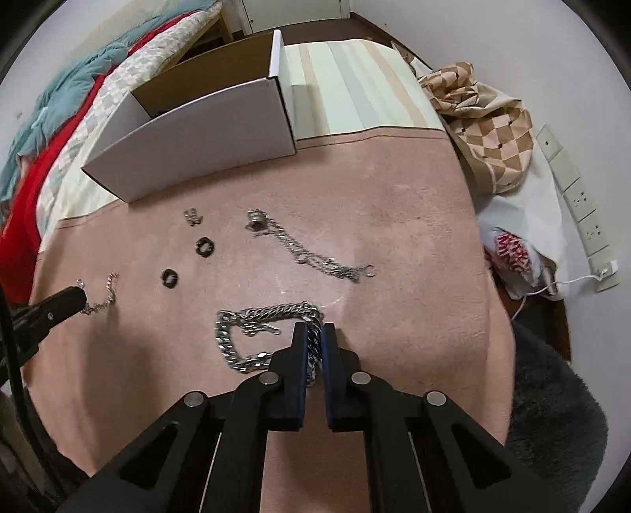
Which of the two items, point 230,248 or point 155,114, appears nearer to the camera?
point 230,248

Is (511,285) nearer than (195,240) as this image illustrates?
No

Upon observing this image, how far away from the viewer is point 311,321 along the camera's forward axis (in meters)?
0.130

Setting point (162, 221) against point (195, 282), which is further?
point (162, 221)

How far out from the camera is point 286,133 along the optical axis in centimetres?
14.7

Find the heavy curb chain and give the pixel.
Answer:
[224, 336]

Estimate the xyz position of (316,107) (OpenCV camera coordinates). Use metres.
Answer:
(0.002, -0.143, 0.184)

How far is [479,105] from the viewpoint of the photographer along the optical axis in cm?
40.5

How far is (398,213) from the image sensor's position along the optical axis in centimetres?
14.4

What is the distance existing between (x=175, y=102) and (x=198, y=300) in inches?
8.87

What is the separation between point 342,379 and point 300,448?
0.233ft

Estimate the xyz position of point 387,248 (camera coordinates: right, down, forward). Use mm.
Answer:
(43, -12, 139)

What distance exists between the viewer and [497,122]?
0.393 metres

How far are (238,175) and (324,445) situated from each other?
0.191 m

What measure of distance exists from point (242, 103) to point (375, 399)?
0.528ft

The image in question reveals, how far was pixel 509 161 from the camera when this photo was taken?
38.0 centimetres

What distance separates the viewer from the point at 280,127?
141 mm

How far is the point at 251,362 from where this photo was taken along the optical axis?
0.419 feet
